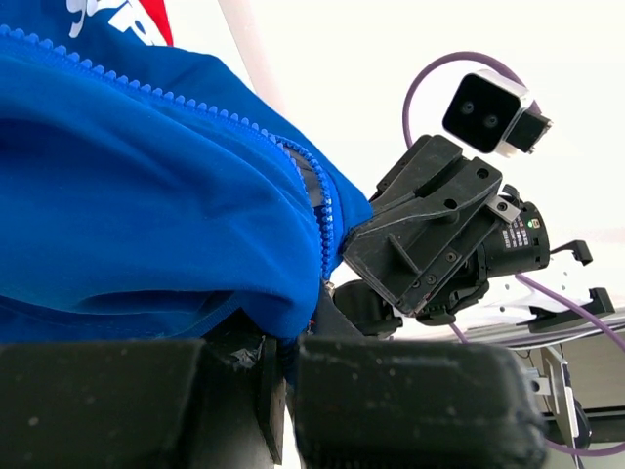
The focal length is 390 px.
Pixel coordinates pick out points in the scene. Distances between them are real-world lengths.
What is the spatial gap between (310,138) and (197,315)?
27.97 inches

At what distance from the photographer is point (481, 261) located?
305 millimetres

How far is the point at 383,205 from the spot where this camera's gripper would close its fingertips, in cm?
7.2

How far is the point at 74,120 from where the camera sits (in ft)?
0.290

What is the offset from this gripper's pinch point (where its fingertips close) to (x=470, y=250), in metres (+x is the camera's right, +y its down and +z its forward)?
(0.105, -0.009, 0.090)

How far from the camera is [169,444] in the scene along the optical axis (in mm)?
33

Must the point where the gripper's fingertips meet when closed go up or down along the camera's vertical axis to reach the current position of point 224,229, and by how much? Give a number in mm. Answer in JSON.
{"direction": "up", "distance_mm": 19}

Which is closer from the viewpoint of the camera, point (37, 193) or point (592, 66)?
point (37, 193)

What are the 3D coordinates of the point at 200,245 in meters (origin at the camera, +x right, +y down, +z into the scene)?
(-0.026, 0.002, 0.090)

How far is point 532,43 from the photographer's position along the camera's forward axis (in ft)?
1.995

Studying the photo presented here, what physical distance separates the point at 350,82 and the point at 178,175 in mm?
684

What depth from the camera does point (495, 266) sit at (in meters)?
0.304

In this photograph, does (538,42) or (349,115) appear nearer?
(538,42)

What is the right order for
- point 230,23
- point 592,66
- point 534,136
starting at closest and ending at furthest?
point 534,136 → point 592,66 → point 230,23

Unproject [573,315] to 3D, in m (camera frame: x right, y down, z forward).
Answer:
(0.331, 0.098, 0.481)

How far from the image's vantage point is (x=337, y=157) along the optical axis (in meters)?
0.769

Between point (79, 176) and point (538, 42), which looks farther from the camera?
point (538, 42)

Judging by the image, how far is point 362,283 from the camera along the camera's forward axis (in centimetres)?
50.2

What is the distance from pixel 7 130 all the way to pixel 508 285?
44.4 centimetres

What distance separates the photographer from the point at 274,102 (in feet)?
2.521

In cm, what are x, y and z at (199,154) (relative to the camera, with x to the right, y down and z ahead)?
(-2.8, -2.0, 9.4)

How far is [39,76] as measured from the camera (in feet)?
0.292

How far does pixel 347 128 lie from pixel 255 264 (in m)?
0.695

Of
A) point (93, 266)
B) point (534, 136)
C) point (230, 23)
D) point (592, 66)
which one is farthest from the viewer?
point (230, 23)

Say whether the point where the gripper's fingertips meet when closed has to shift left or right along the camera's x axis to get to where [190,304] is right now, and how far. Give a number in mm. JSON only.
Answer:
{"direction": "left", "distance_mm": 25}

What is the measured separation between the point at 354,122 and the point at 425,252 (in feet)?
1.821

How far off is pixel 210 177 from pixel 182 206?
0.033 ft
